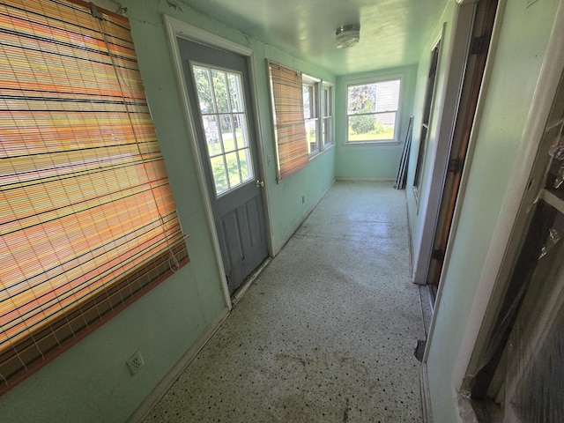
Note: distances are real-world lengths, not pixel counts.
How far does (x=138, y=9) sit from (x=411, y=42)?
2794mm

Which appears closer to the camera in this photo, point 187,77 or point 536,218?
point 536,218

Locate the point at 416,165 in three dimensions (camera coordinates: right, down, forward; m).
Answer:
(1.71, -0.59, 3.03)

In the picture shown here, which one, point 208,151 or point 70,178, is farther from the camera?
point 208,151

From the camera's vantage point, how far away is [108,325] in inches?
44.6

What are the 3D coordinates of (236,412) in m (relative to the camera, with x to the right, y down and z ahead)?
(-0.25, 1.11, 1.31)

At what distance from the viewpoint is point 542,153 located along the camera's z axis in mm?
483

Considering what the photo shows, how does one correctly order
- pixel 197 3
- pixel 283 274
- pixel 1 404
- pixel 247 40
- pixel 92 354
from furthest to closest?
pixel 283 274, pixel 247 40, pixel 197 3, pixel 92 354, pixel 1 404

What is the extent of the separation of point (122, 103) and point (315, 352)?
1.81m

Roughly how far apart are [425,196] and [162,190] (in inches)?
79.7

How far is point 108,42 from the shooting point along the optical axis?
1.03m

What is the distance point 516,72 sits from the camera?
65 cm

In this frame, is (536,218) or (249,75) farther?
(249,75)

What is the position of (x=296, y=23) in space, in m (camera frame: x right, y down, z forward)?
(0.11, -1.42, 1.80)

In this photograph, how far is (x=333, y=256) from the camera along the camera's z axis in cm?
265

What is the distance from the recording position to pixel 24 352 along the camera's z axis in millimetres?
860

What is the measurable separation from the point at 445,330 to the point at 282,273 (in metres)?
1.55

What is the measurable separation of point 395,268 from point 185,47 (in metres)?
2.50

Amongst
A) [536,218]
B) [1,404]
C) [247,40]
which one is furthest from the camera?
[247,40]

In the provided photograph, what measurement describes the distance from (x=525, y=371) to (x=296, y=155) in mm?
2751

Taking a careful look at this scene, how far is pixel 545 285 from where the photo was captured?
0.52 m

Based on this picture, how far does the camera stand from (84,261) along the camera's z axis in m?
1.01

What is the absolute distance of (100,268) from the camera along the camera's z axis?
1.08 m
